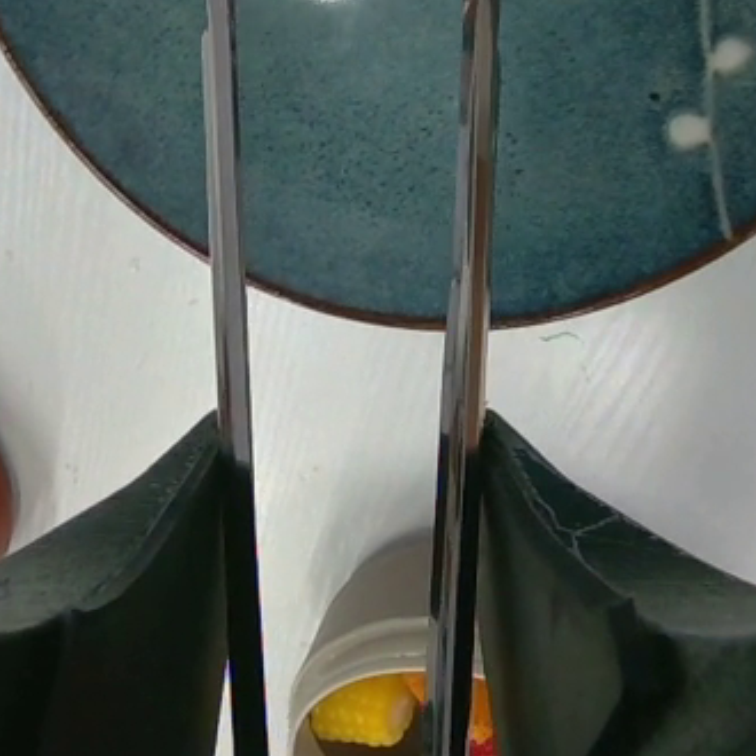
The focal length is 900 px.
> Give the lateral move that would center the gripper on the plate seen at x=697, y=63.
7.2 centimeters to the right
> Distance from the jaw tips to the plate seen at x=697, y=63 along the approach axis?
7.7 centimeters
